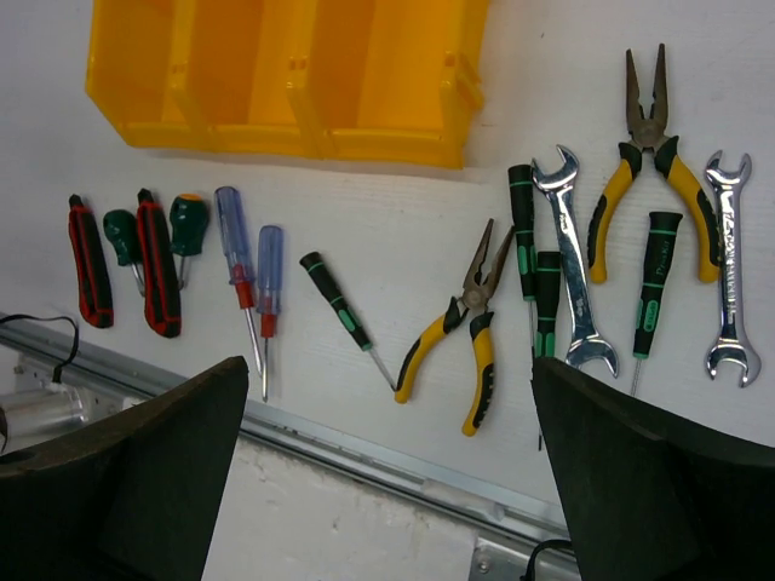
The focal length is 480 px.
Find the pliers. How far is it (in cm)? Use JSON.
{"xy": [477, 293], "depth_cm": 35.7}
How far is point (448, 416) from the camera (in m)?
0.38
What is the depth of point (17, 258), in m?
0.62
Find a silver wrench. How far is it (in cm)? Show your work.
Location: (587, 345)
Edge pixels: (554, 173), (591, 360)
Apparent size = sqrt((591 - 554)^2 + (360 - 173)^2) = 191 px
Physical size: about 13.5 cm
Distance from the camera = focal length * physical size / apparent size = 480 * 13.5 / 191 = 33.9 cm
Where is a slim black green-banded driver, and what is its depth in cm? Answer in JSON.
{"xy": [662, 223], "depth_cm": 30.3}
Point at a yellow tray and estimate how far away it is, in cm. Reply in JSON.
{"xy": [334, 79], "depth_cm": 36.4}
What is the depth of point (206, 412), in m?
0.12
